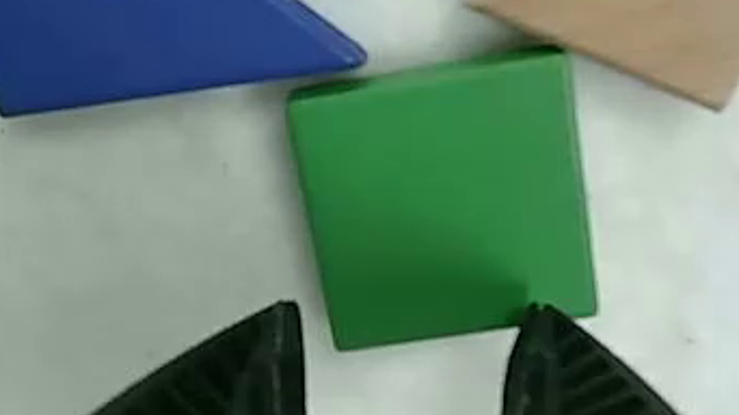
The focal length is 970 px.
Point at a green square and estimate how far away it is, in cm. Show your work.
Location: (441, 176)
Edges: (310, 218), (582, 179)
Size in the image = √((582 - 310)² + (218 - 179)²) = 275 px
Physical size ≈ 3.4 cm
Depth = focal length · physical size / size in the image = 970 · 3.4 / 275 = 12.0 cm
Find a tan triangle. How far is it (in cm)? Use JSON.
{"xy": [670, 3], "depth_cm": 11.3}
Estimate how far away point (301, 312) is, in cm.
13.6
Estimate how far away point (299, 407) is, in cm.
12.1
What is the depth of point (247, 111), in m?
0.130
